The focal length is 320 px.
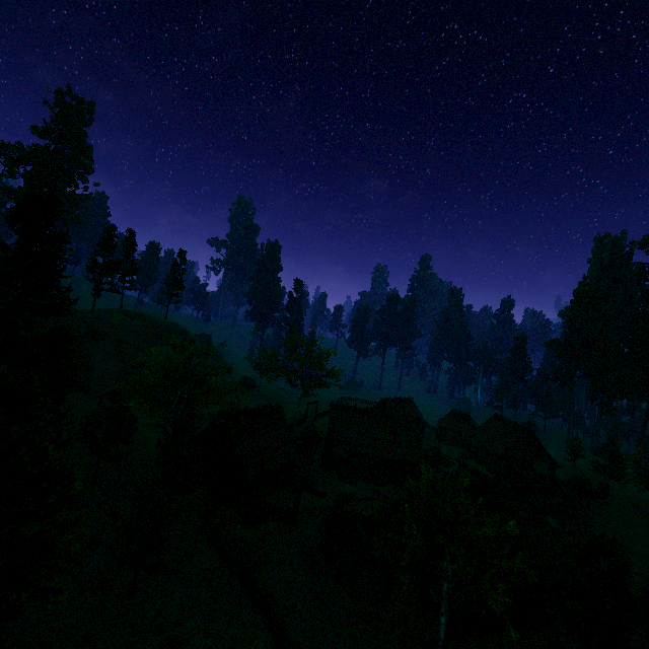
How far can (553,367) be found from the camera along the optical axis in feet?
240

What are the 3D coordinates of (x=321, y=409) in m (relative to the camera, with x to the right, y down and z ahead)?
(-0.57, 19.18, 73.50)

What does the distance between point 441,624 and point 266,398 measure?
56416 mm

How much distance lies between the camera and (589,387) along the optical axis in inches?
2618

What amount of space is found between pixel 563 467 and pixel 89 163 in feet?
350

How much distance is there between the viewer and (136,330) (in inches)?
2414

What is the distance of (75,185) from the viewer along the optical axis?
64875 mm

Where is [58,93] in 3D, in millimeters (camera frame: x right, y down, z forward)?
(-51295, -44456, 62531)

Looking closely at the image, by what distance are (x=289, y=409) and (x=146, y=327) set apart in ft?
106

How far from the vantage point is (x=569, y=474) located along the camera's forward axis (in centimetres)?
5622

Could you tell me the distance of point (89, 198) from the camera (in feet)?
224

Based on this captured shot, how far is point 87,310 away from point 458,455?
72.6m

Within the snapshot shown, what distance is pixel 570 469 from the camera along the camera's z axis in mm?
59469

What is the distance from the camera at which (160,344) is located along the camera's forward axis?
65125 mm

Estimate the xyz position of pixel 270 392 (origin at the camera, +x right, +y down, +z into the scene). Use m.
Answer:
(-12.97, 16.36, 77.56)

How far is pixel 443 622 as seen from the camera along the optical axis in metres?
18.1
